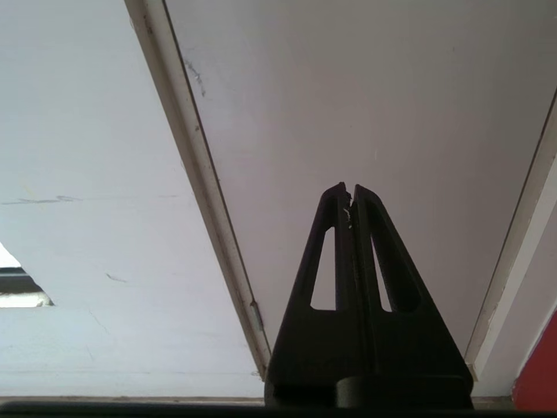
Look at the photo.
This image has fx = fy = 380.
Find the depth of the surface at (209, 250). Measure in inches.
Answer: 28.0in.
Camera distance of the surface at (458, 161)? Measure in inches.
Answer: 22.2in.
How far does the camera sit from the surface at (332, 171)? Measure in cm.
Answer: 60.5cm.
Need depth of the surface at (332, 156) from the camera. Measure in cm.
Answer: 58.8cm.
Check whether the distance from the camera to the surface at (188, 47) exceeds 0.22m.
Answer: Yes.
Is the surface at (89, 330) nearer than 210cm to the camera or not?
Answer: Yes.
